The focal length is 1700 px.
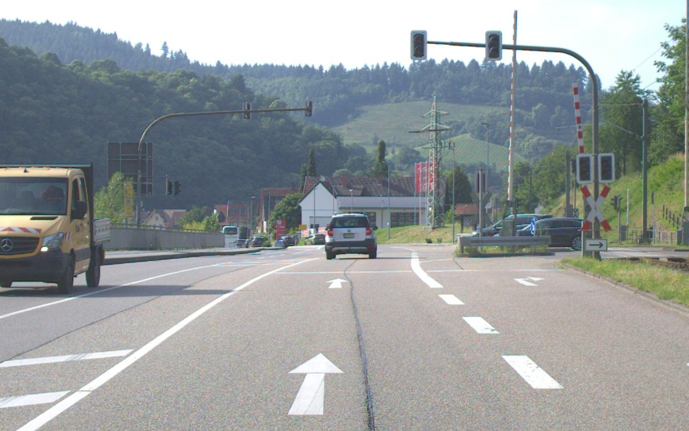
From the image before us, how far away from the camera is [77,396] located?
13.1 meters

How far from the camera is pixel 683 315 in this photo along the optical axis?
73.5 feet

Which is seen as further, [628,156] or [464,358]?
[628,156]

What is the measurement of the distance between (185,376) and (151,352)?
88.5 inches

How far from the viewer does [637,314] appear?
2250 cm

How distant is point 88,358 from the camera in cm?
1628

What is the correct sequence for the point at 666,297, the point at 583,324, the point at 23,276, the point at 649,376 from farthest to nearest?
1. the point at 23,276
2. the point at 666,297
3. the point at 583,324
4. the point at 649,376

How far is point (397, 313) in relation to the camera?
2316cm

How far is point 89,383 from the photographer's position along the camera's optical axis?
1405 centimetres

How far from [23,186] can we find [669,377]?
2127cm

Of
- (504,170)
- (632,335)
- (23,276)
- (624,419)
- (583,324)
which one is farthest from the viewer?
(504,170)

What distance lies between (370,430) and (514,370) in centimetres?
419

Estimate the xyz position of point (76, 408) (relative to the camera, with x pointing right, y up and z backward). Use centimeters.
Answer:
(-194, -139, -1229)

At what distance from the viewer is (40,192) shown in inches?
1315

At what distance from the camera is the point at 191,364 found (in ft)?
51.6

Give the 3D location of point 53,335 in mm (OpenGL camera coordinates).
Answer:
(-3291, -1343, -19203)

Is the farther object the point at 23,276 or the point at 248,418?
the point at 23,276

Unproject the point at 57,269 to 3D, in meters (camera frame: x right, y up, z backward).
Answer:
(-5.16, -0.96, -30.57)

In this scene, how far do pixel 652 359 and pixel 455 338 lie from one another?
3.08 metres

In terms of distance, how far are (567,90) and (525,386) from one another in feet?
108

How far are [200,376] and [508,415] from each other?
3.62 metres

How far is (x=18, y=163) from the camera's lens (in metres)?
33.6

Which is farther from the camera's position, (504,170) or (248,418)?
(504,170)
